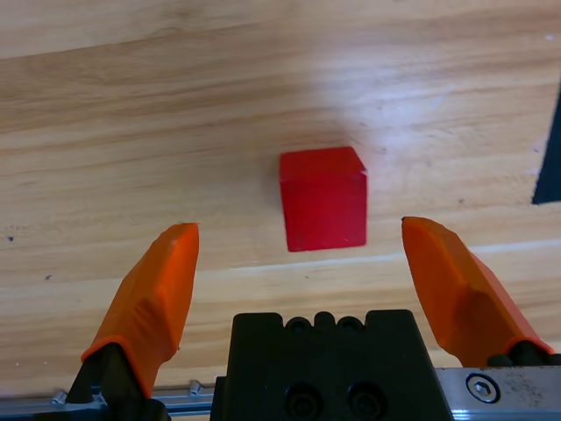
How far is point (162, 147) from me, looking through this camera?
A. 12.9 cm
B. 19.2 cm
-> B.
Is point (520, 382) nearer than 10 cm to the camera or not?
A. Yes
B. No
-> A.
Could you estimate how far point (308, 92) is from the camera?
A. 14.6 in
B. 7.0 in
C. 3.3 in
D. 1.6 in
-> B.
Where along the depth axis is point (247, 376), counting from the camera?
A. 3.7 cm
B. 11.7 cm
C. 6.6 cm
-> C.
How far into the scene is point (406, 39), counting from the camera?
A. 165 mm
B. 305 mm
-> A.
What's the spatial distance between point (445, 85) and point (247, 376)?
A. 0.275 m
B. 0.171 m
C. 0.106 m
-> B.
